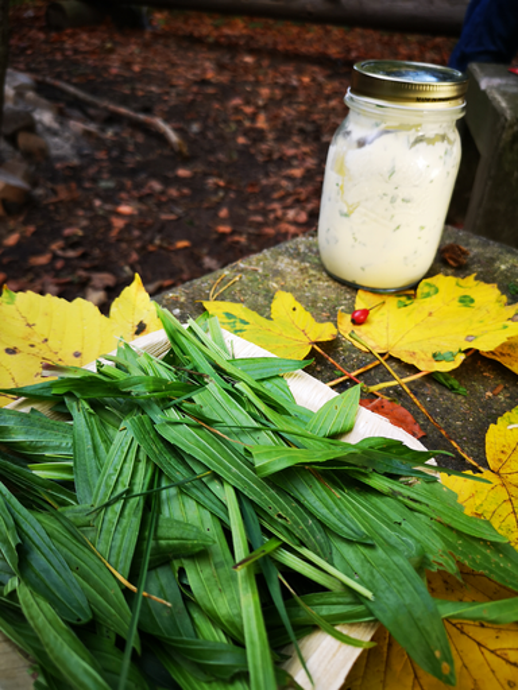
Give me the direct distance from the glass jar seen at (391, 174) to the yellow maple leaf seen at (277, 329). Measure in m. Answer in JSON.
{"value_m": 0.137}
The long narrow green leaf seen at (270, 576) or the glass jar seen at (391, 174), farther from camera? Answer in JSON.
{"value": "glass jar"}
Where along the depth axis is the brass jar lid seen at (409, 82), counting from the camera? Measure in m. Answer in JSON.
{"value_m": 0.441}
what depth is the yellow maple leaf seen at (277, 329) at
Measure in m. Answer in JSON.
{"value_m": 0.482}
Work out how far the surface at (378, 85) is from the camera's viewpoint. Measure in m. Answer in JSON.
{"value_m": 0.452}
